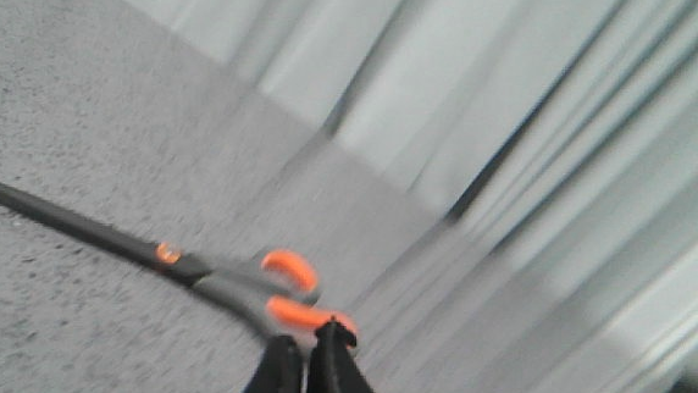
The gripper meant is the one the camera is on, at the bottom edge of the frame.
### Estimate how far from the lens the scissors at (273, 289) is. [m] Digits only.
0.317

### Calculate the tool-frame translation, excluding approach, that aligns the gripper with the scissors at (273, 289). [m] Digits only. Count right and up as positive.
-0.015, -0.080

